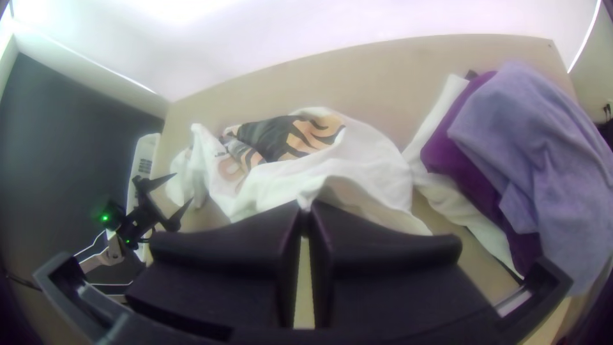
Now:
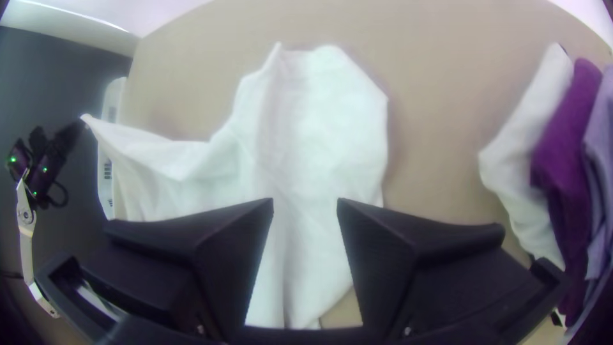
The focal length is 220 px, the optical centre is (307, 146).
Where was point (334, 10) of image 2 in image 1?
[312, 87]
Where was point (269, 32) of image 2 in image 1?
[273, 105]
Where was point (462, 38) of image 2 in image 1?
[391, 91]
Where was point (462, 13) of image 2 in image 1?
[392, 73]
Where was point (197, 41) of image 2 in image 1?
[224, 110]
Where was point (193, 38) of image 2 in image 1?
[220, 106]
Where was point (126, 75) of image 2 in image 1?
[159, 133]
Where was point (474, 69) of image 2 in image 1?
[399, 110]
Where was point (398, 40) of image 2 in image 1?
[349, 102]
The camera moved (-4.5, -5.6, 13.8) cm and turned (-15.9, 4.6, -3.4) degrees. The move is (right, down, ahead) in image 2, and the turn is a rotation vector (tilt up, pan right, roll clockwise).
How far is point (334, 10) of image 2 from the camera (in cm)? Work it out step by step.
In image 1: (312, 87)
Lens distortion: too large to triangulate
Estimated depth ≈ 22.9 cm
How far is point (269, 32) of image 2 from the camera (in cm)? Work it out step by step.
In image 1: (273, 105)
Lens distortion: too large to triangulate
Estimated depth ≈ 26.6 cm
